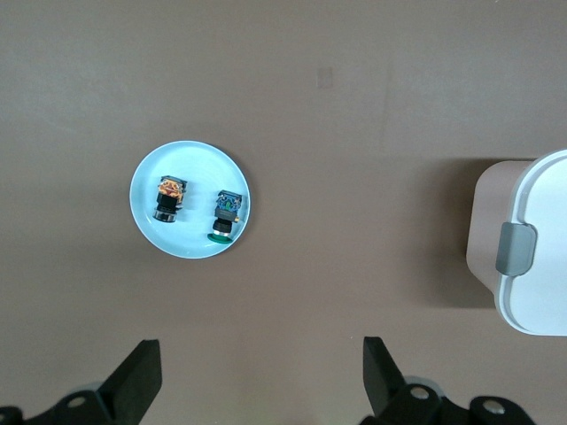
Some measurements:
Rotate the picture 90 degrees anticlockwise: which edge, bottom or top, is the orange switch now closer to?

bottom

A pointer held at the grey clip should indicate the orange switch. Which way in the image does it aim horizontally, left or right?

left

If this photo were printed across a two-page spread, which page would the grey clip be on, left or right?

right

